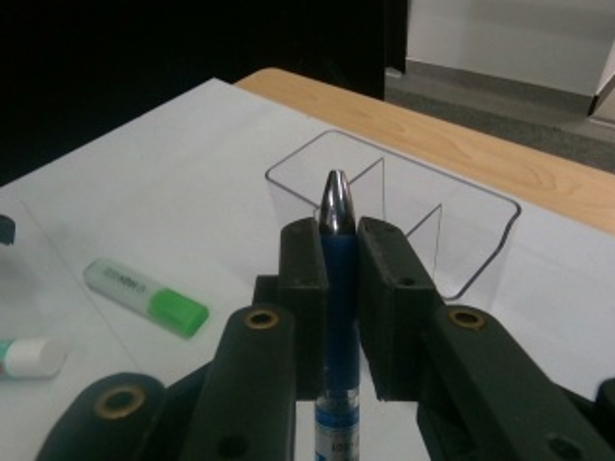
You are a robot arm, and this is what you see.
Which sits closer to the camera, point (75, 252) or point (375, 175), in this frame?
Point (375, 175)

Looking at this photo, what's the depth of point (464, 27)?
159.2 centimeters

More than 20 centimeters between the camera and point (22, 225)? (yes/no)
Yes

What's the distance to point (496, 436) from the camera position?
4.8 centimeters

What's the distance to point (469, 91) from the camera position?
172.0 centimeters

